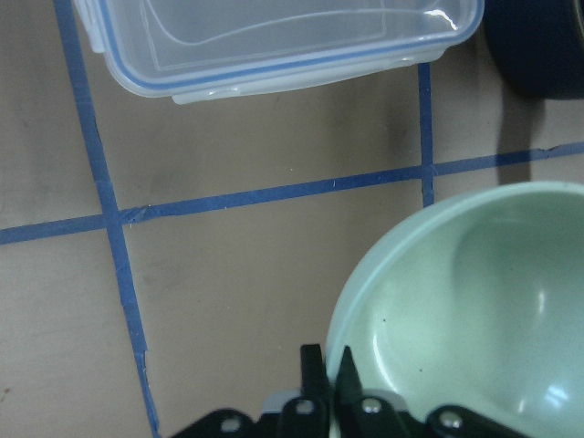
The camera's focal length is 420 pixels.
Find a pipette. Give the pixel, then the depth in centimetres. I can't see the pipette here.
Of point (113, 15) and point (18, 230), which sits deeper in the scene? point (18, 230)
How far away from the viewer does point (409, 55) sit? 23.8cm
Give the pixel coordinates of a bowl. (456, 310)
